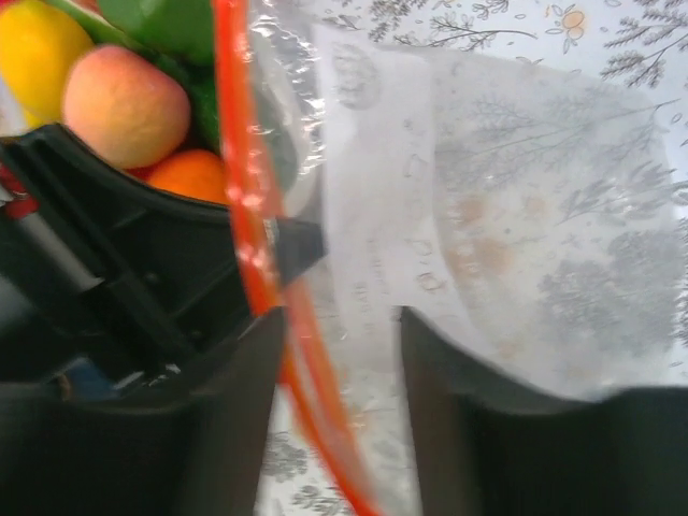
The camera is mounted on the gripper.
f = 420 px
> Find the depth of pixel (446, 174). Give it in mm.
~326 millimeters.
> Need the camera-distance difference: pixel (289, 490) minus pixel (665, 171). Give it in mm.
~111 millimeters.
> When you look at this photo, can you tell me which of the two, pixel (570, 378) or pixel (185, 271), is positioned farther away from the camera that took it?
Pixel (570, 378).
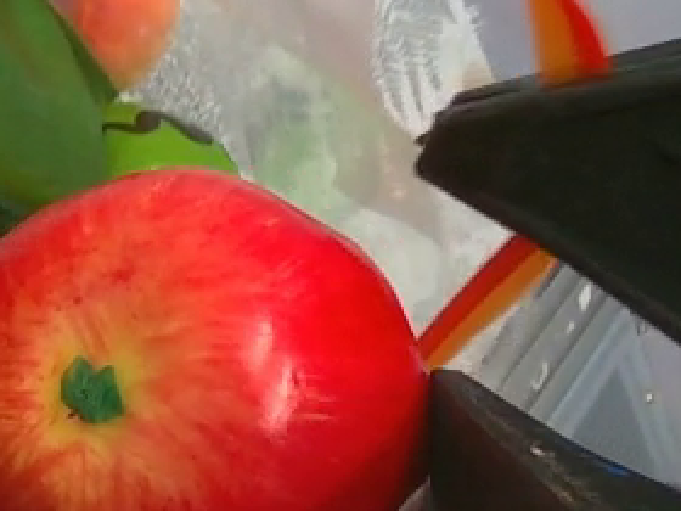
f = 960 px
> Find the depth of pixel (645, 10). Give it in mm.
~567 millimeters.
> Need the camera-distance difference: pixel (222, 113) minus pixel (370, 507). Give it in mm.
~297 millimeters.
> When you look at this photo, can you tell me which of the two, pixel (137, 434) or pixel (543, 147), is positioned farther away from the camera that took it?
Pixel (543, 147).
